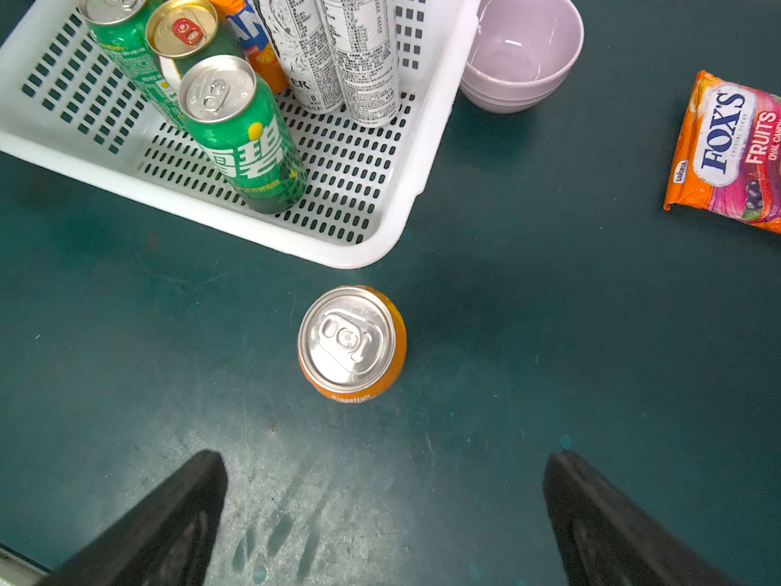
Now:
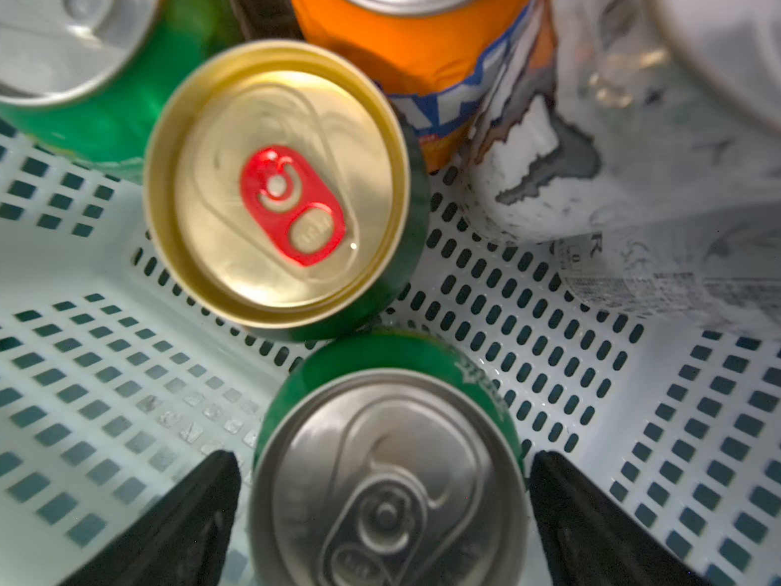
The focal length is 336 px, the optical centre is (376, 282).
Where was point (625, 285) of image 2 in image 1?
[345, 86]
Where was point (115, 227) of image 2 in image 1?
[126, 152]
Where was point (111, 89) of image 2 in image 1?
[131, 20]
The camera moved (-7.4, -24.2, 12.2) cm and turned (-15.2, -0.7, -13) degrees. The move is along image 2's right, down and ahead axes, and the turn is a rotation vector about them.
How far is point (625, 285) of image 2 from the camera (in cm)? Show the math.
Same point in image 1: (345, 86)
Lens distortion: small, but non-square pixels can throw off triangulation
Depth by eye: about 12.9 cm
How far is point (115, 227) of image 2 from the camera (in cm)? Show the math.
Same point in image 1: (126, 152)
Lens distortion: small, but non-square pixels can throw off triangulation
Depth by eye: about 18.0 cm
